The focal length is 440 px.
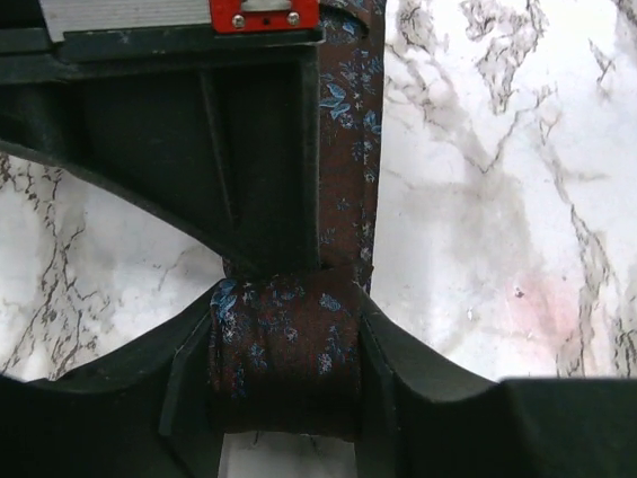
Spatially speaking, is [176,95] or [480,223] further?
[480,223]

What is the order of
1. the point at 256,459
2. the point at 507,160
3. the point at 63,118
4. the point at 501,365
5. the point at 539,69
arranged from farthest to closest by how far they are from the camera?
the point at 539,69, the point at 507,160, the point at 501,365, the point at 256,459, the point at 63,118

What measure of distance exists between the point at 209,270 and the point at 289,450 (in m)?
0.065

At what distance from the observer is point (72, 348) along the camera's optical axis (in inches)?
5.51

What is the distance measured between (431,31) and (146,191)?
16.1cm

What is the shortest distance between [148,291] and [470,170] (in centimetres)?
13.5

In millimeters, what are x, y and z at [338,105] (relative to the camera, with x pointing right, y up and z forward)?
(7, 44, 146)

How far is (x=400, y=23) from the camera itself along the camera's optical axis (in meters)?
0.207

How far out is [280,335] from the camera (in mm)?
112

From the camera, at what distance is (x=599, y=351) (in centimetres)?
16.6

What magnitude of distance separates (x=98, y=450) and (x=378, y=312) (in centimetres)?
7.4

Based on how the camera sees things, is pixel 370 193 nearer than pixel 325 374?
No

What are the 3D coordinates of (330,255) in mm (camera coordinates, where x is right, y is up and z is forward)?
(4, -5, 133)

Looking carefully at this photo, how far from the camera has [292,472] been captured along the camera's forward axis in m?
0.138

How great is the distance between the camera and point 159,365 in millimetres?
78

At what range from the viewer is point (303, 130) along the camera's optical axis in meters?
0.102

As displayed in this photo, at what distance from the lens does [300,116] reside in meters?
0.101

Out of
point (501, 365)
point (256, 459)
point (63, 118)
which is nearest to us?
point (63, 118)

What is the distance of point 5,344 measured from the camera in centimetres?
13.8

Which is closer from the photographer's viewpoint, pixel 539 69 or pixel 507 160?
pixel 507 160

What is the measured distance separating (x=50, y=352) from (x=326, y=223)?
9.8 centimetres

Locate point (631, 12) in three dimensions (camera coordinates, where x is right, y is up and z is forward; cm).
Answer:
(16.3, 11.8, 23.3)

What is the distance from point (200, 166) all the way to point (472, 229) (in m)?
0.113
